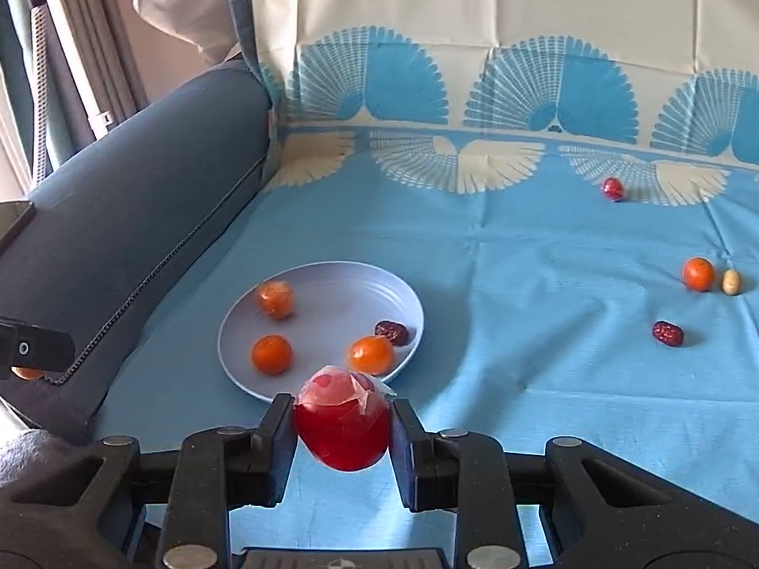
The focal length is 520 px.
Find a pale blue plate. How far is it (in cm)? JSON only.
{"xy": [244, 378], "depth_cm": 46.2}
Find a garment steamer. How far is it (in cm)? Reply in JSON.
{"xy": [38, 1], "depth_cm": 71.3}
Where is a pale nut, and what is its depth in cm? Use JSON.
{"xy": [730, 280], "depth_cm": 44.5}
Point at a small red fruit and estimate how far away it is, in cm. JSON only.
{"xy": [613, 187], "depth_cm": 60.0}
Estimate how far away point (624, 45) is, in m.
0.62
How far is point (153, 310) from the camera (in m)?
0.57
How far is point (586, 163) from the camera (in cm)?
68.5
